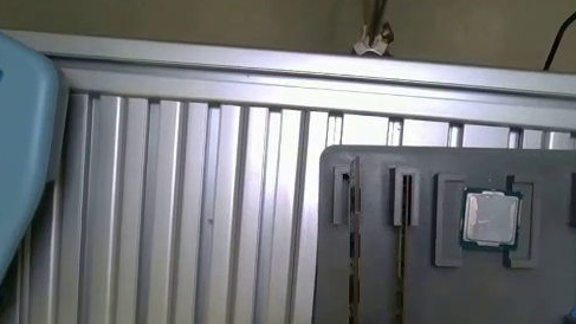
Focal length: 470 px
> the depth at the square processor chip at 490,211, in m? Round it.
The square processor chip at 490,211 lies at roughly 0.29 m from the camera.
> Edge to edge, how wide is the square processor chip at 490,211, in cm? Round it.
The square processor chip at 490,211 is roughly 3 cm across.
